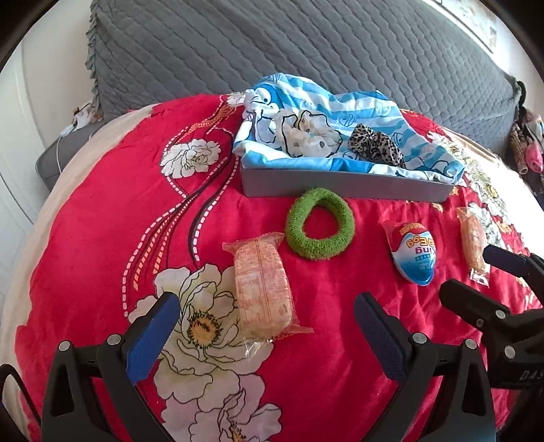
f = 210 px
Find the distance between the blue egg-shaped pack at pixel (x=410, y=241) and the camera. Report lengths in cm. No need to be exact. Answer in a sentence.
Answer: Relative to the camera, the blue egg-shaped pack at pixel (x=410, y=241) sits at a depth of 16 cm.
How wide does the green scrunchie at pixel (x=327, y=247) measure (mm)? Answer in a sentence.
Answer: In reality, the green scrunchie at pixel (x=327, y=247) is 67 mm wide.
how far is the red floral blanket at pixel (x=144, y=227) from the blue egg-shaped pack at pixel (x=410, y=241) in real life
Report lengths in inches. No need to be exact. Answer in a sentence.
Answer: A straight line from the blue egg-shaped pack at pixel (x=410, y=241) to the red floral blanket at pixel (x=144, y=227) would be 10 in long.
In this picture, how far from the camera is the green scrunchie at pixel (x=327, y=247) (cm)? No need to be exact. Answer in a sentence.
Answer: From the viewpoint of this photo, the green scrunchie at pixel (x=327, y=247) is 18 cm away.
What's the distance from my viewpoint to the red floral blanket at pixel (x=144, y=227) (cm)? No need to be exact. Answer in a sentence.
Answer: The z-distance from the camera to the red floral blanket at pixel (x=144, y=227) is 19 cm.
